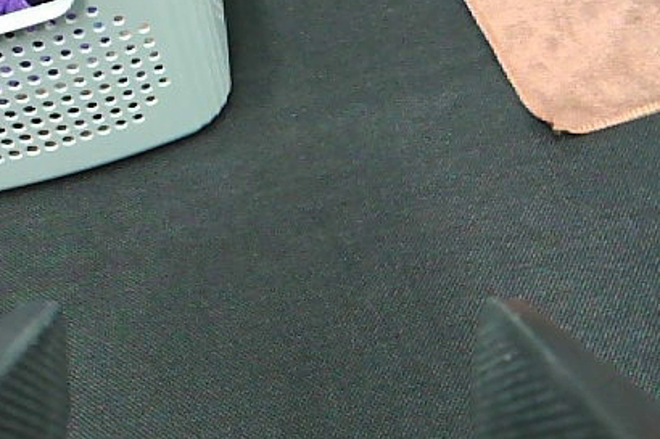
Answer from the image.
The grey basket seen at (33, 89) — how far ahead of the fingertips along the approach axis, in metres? 0.284
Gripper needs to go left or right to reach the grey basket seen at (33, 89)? left
